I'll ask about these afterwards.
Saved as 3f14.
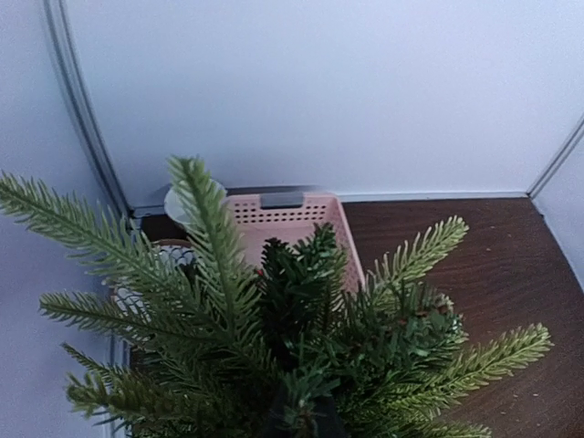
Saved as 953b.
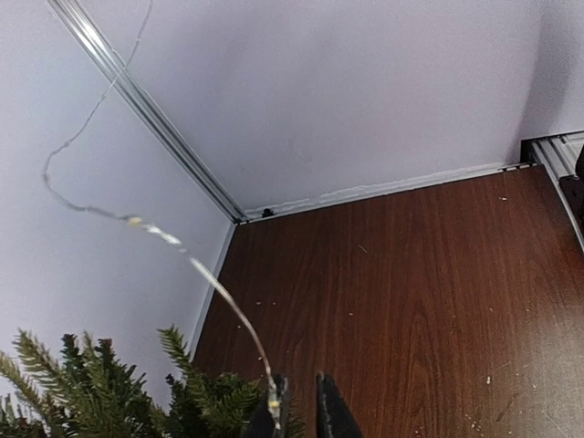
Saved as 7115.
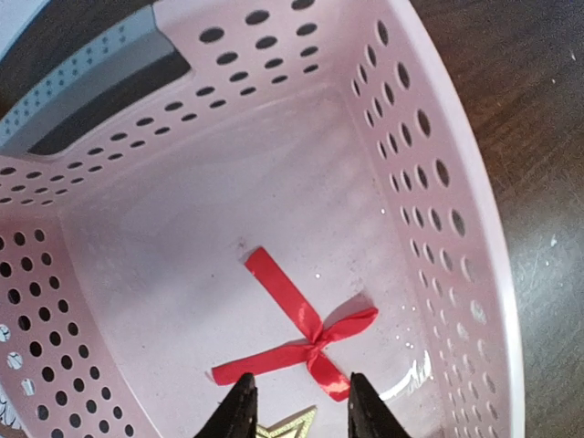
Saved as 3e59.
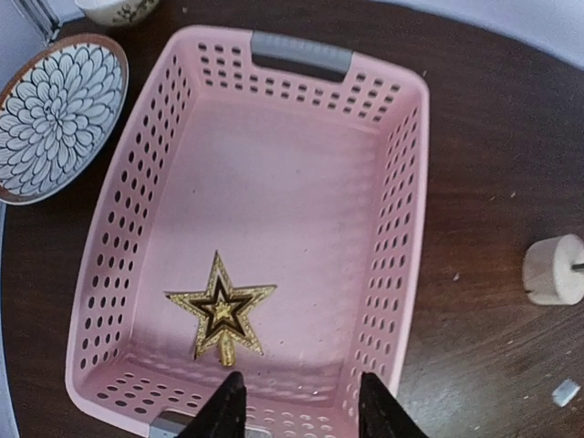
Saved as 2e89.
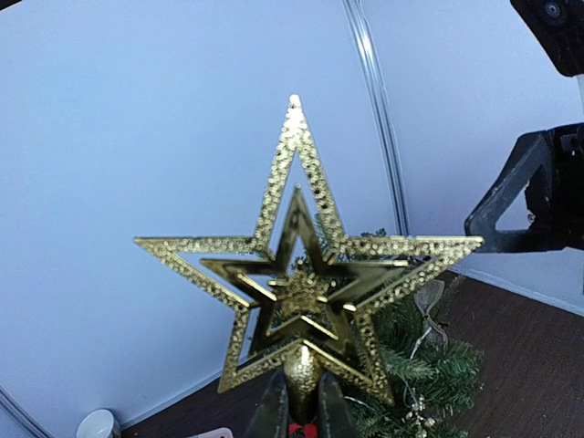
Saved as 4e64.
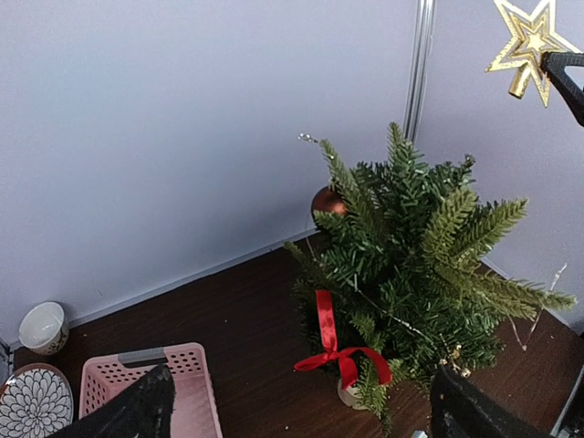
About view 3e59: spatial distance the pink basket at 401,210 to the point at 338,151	9.8 centimeters
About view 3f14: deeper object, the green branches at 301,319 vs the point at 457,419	the point at 457,419
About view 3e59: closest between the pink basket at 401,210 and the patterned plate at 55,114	the pink basket
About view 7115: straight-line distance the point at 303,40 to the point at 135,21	5.9 centimeters
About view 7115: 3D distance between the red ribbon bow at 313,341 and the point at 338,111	11.8 centimeters
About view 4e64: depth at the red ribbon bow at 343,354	23.6 centimeters
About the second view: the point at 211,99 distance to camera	55.4 centimeters
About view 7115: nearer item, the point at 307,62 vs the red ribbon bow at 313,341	the point at 307,62
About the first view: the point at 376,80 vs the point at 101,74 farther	the point at 376,80
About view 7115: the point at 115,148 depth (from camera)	12.4 centimeters
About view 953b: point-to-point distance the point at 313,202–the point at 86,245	49.5 centimeters
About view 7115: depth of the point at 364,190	14.7 centimeters
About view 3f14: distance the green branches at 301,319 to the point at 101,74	47.8 centimeters
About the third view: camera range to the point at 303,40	9.8 centimeters
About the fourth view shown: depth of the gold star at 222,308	24.3 centimeters
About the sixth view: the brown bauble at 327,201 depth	28.8 centimeters
